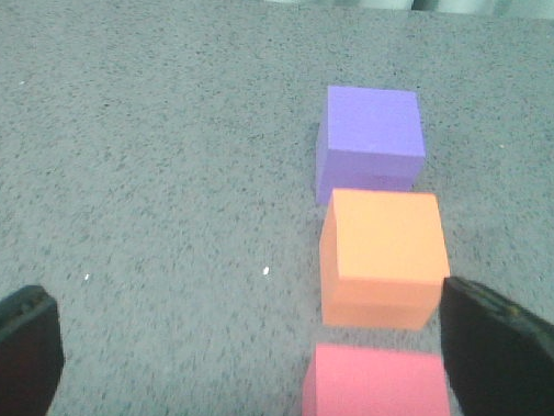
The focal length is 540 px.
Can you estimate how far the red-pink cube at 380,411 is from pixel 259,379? 84 mm.
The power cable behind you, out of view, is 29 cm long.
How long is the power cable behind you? 29 cm
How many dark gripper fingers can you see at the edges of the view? Two dark fingers.
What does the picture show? A purple cube, an orange cube and a red-pink cube sit in a rough line on a grey speckled surface, with dark gripper fingers at the sides of the view.
